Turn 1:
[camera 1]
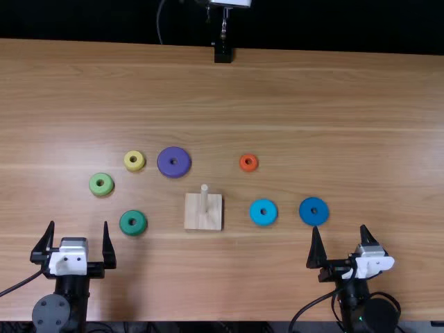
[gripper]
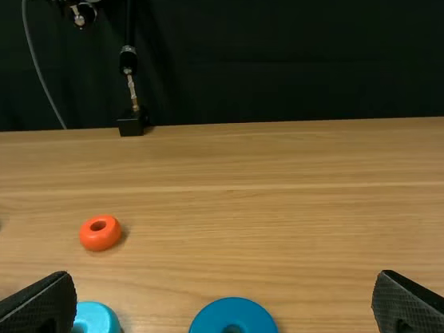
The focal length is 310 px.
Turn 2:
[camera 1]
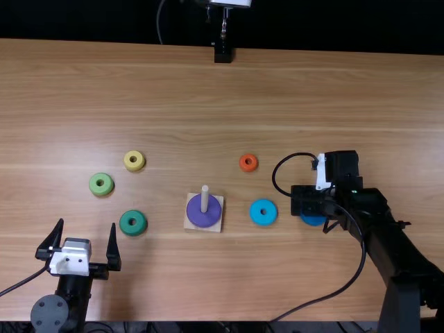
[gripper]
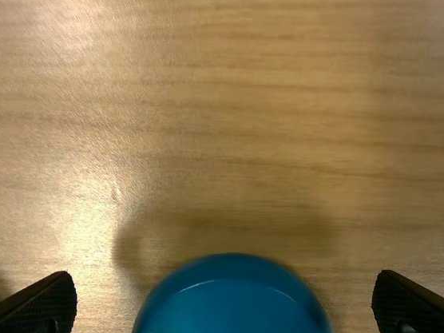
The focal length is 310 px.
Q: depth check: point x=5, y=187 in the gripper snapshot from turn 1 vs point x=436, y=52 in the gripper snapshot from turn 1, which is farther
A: Checking point x=5, y=187 in the gripper snapshot from turn 1 against point x=436, y=52 in the gripper snapshot from turn 1, the farther from the camera turns out to be point x=436, y=52 in the gripper snapshot from turn 1.
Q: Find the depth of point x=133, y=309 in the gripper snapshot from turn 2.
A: In camera coordinates, point x=133, y=309 in the gripper snapshot from turn 2 has a depth of 11.4 cm.
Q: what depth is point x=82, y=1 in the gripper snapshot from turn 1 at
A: The depth of point x=82, y=1 in the gripper snapshot from turn 1 is 48.7 cm.
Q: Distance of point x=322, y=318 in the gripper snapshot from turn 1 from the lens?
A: From the lens, point x=322, y=318 in the gripper snapshot from turn 1 is about 24.5 cm away.
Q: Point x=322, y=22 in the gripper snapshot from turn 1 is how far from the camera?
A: The camera sees point x=322, y=22 in the gripper snapshot from turn 1 at a depth of 60.9 cm.
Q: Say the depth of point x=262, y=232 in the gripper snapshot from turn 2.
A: In camera coordinates, point x=262, y=232 in the gripper snapshot from turn 2 has a depth of 10.9 cm.
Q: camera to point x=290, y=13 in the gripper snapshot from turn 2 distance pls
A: The camera sees point x=290, y=13 in the gripper snapshot from turn 2 at a depth of 10.3 cm.
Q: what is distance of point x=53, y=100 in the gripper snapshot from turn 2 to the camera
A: The depth at point x=53, y=100 in the gripper snapshot from turn 2 is 10.9 cm.
